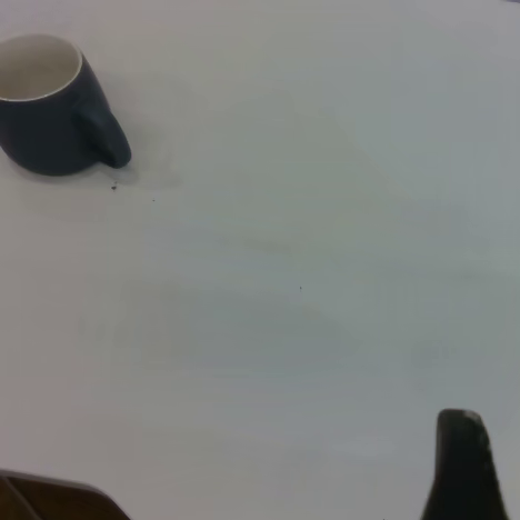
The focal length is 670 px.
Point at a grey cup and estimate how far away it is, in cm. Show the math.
Position in the image: (50, 106)
Endpoints: (65, 40), (65, 174)
Span in pixels = 174 − 40 = 134 px
Actual span ≈ 10.8 cm
Depth = focal length × actual span ÷ span in pixels = 670 × 10.8 ÷ 134 = 54.0 cm
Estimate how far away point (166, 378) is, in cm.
49.3
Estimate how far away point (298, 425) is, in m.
0.48
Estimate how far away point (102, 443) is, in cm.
46.5
